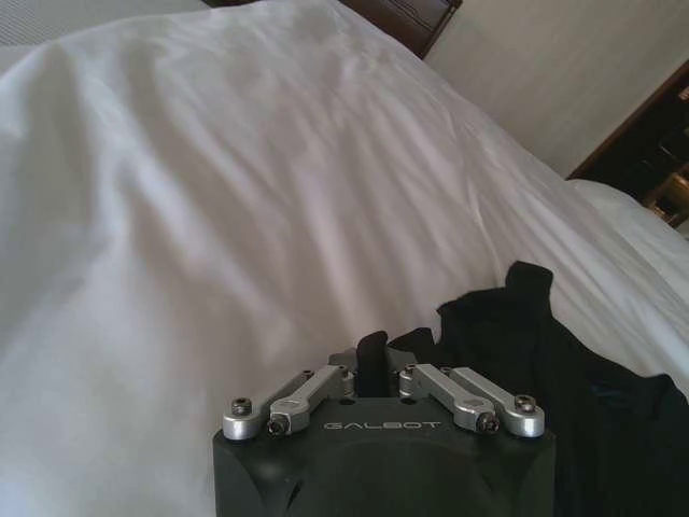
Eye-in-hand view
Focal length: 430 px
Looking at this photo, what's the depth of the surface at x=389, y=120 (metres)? The estimated depth of the surface at x=389, y=120 from the camera is 0.600 m.
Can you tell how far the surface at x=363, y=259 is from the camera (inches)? Seen from the camera, the surface at x=363, y=259 lies at a depth of 11.7 in.
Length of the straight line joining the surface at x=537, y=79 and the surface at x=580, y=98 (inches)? Going straight from the surface at x=537, y=79 to the surface at x=580, y=98 covers 14.1 in.
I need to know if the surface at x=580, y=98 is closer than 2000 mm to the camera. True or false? False.
